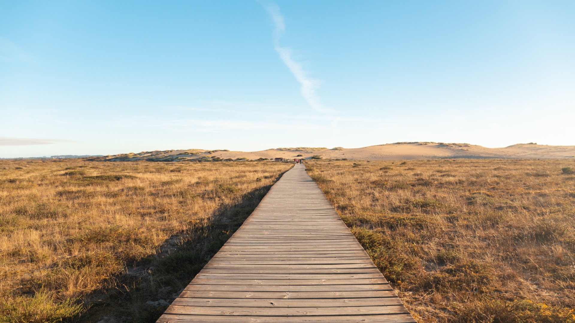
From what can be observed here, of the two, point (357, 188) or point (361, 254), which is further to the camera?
point (357, 188)

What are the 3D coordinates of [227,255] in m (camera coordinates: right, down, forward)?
(-1.11, 1.74, 4.57)

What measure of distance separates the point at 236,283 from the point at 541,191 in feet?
50.4

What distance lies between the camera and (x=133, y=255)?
19.8ft

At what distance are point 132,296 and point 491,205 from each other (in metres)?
12.5

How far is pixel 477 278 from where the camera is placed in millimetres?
4668

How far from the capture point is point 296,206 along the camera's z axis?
9148 millimetres

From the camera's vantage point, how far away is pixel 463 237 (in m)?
6.86

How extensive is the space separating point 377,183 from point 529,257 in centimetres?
1113

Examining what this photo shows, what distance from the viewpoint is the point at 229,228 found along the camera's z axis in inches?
313

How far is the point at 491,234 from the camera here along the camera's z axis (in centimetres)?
692

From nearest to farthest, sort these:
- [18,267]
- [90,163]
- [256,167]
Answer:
[18,267], [256,167], [90,163]

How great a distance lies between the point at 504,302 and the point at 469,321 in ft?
2.61

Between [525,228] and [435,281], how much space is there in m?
4.66

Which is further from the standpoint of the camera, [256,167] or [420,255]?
[256,167]

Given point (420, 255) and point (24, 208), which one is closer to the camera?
point (420, 255)

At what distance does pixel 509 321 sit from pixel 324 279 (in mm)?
2538

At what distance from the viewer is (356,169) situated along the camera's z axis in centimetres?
2916

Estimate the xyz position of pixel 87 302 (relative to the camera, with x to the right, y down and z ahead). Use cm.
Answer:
(-334, 236, 413)

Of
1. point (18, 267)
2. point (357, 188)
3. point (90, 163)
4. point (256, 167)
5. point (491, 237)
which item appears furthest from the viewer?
point (90, 163)

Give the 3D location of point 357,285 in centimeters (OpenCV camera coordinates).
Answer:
(98, 173, 345)

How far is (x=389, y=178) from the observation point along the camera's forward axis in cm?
1922

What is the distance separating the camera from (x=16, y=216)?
8977 millimetres
